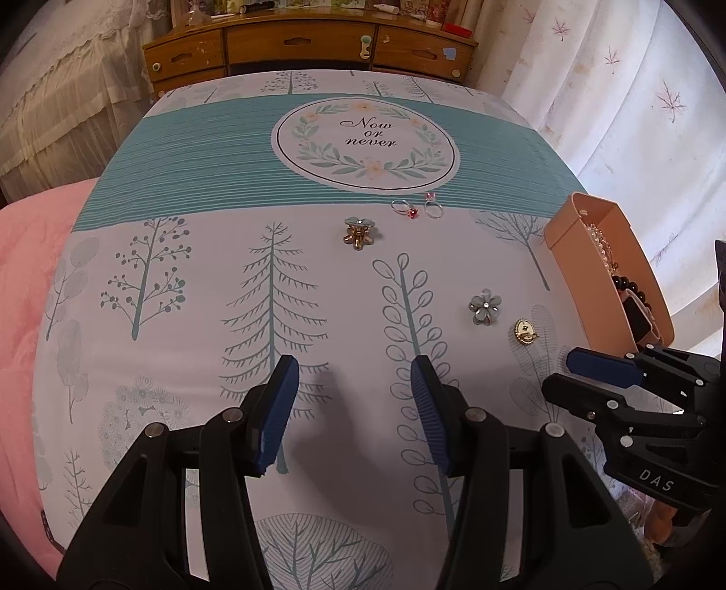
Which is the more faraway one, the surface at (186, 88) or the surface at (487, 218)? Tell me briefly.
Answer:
The surface at (186, 88).
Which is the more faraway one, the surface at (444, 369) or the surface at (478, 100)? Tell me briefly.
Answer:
The surface at (478, 100).
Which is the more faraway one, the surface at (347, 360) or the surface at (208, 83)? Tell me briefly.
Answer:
The surface at (208, 83).
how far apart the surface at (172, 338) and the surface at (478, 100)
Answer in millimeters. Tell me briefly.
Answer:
Around 562 mm.
